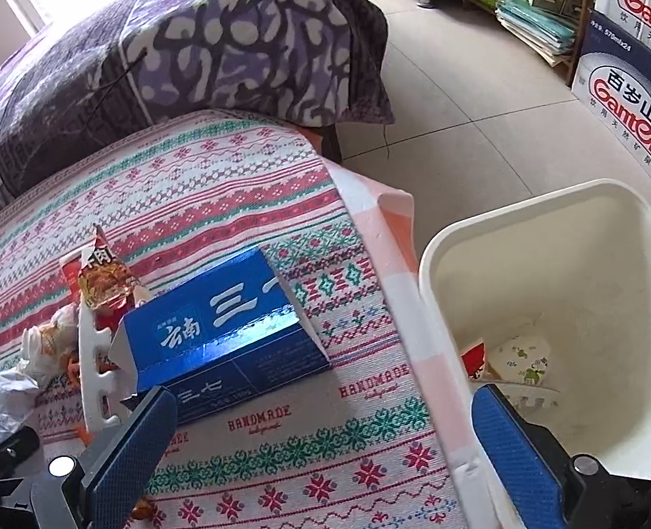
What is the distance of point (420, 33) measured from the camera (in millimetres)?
841

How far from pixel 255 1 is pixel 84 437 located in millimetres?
471

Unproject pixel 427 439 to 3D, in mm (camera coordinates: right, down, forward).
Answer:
(54, 91, 170)

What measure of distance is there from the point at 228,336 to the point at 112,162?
295 mm

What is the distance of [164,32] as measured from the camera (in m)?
0.350

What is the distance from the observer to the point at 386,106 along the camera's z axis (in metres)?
0.460

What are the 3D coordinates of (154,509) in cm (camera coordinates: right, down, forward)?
(-11.0, 15.4, 17.5)

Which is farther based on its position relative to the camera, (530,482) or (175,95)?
(175,95)

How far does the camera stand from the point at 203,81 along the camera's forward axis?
15.22 inches

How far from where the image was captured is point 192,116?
0.372 meters

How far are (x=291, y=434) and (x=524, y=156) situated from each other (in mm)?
618

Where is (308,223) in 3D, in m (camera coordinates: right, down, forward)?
(-0.011, -0.029, 0.253)

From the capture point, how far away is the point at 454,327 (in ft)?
1.216

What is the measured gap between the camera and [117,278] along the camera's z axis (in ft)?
0.734

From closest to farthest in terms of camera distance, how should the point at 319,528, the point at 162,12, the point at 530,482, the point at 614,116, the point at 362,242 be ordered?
the point at 530,482, the point at 319,528, the point at 362,242, the point at 162,12, the point at 614,116

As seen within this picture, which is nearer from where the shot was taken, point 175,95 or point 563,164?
point 175,95

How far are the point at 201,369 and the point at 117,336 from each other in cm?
6.7

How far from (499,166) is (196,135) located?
49.3 centimetres

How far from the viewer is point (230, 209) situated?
0.890 feet

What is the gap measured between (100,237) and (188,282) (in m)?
0.105

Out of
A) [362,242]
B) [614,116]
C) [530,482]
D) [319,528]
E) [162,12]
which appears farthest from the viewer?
[614,116]

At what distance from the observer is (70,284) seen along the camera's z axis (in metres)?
0.222

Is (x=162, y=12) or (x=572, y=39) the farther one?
(x=572, y=39)
